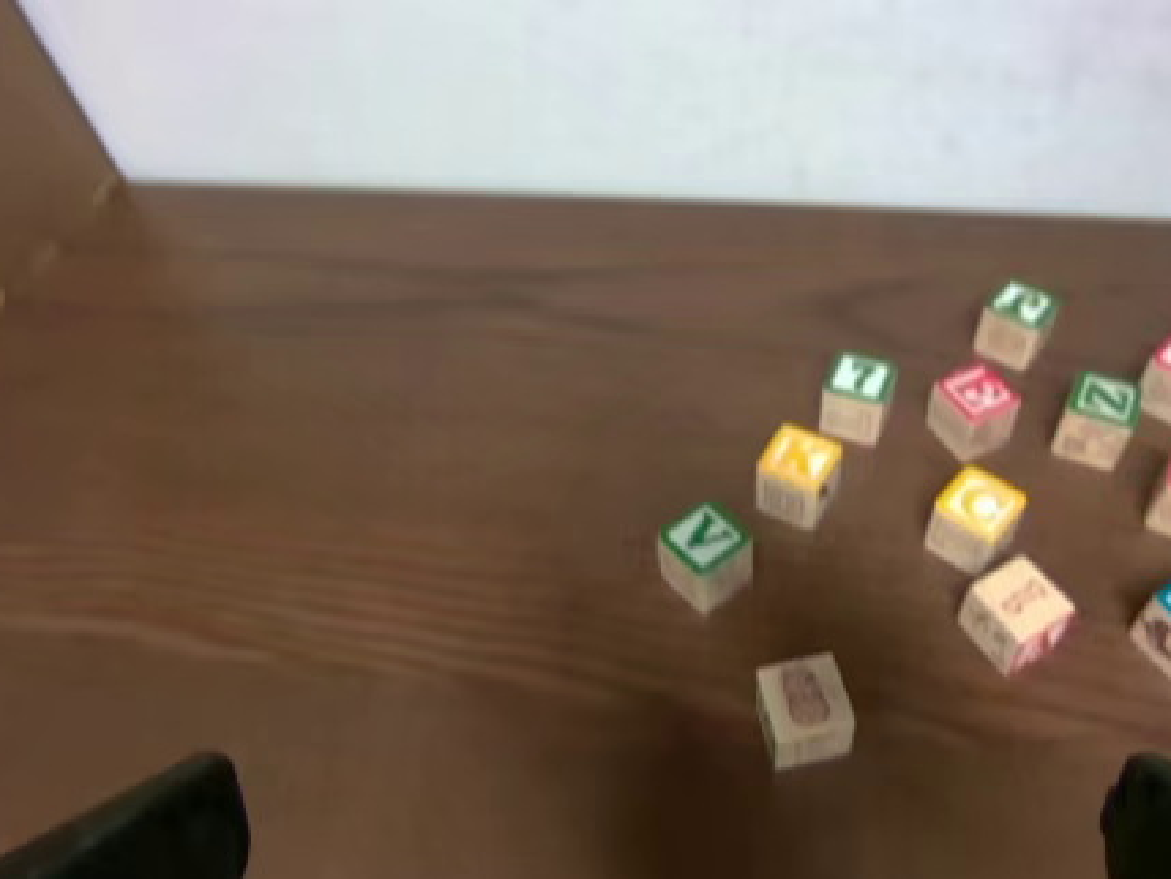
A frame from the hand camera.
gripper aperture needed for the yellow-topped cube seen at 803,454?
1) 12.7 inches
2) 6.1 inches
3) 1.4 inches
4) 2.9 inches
3) 1.4 inches
